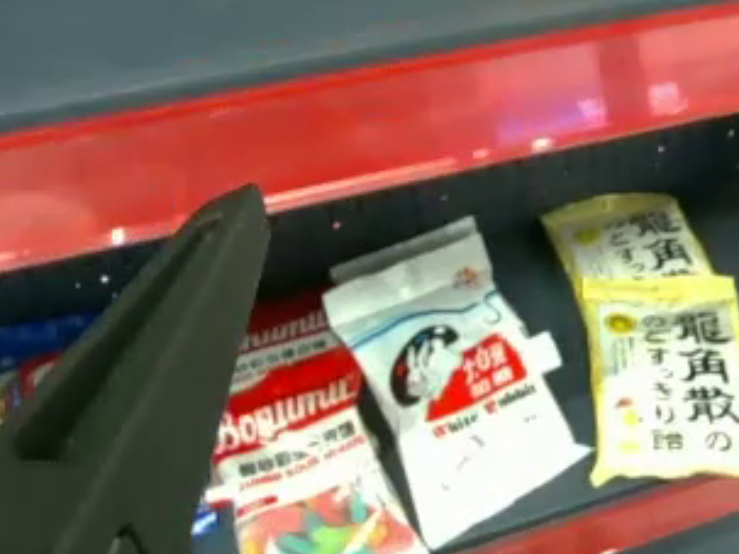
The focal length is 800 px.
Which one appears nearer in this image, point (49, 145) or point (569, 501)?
point (49, 145)

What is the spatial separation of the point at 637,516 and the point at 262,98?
457 millimetres

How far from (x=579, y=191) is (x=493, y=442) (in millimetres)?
280

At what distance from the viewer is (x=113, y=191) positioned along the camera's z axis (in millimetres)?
266

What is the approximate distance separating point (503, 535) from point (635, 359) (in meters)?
0.172

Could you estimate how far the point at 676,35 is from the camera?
0.263 m

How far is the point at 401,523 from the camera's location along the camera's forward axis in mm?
575

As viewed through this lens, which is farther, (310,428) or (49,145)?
(310,428)

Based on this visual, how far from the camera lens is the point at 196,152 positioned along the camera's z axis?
0.866 ft

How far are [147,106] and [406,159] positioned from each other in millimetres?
81

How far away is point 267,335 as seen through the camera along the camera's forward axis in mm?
702

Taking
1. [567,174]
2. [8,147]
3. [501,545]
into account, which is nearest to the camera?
[8,147]

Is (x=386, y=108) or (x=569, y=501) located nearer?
(x=386, y=108)

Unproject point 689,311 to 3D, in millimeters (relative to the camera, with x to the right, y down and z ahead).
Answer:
(269, 30, 642)

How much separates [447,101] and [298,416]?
0.381m

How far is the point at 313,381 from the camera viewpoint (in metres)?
0.624

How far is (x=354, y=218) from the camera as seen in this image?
0.721 m

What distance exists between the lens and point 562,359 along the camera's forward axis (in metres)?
0.650

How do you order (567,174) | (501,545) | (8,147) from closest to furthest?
(8,147) < (501,545) < (567,174)

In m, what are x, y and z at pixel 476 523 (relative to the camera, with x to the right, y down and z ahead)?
(0.078, 0.177, 0.575)

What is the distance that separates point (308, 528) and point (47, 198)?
374 mm

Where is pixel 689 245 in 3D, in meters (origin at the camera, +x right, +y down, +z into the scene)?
(0.290, -0.028, 0.690)

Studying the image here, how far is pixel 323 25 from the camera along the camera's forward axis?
27.1cm
